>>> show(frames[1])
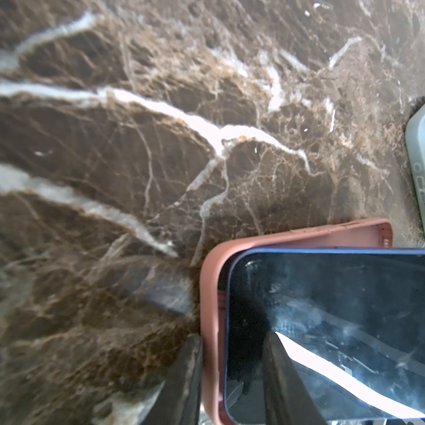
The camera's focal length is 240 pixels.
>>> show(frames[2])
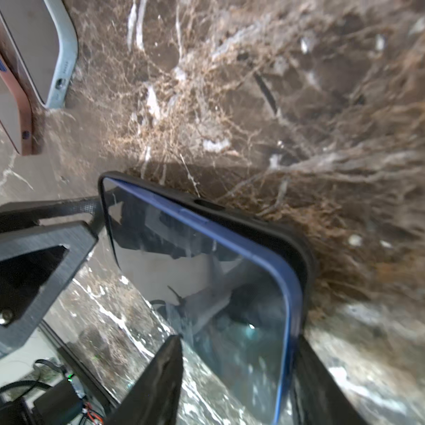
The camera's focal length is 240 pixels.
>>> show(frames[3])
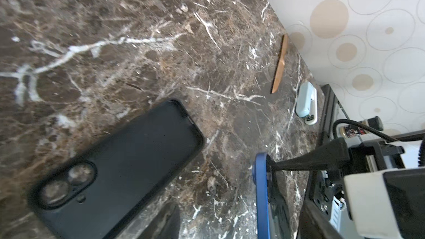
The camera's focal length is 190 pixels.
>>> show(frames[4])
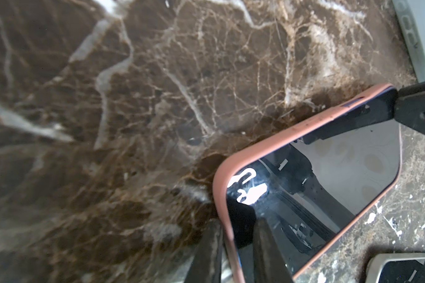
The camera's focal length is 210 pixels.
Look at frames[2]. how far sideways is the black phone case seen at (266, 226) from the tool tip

0.014 meters to the right

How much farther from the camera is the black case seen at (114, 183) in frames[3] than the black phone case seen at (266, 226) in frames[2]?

0.078 meters

